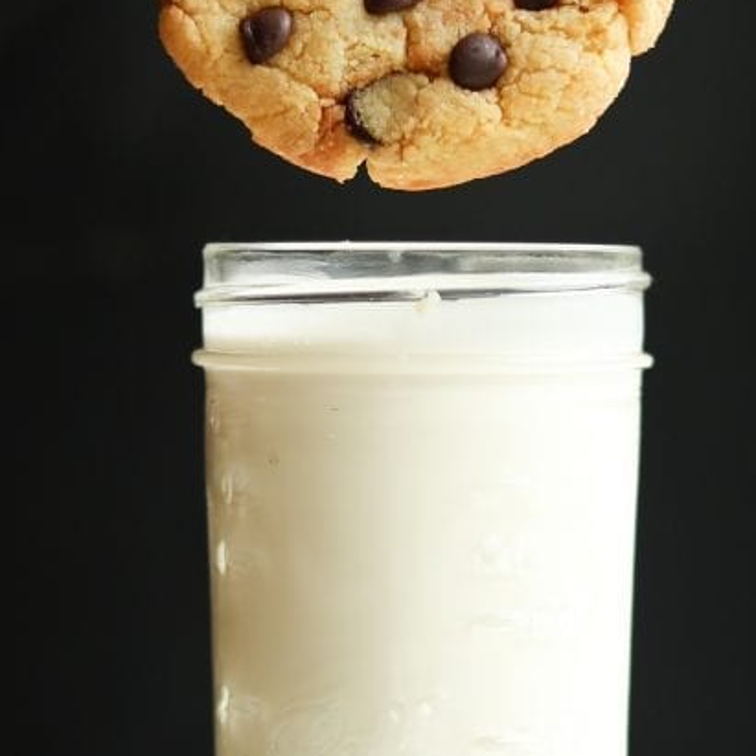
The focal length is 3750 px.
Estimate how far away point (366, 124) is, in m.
0.58
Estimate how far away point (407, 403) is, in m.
0.57
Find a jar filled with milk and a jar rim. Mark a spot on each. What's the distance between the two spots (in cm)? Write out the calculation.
Jar filled with milk: pixel (420, 565), depth ≈ 56.8 cm
Jar rim: pixel (405, 267), depth ≈ 57.5 cm
Gap across the image ≈ 4.5 cm
Depth gap = 57.5 − 56.8 = 0.7 cm
Straight-line distance = √(gap across the image² + depth gap²) = √(4.5² + 0.7²) = 4.6 cm
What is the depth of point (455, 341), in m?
0.57
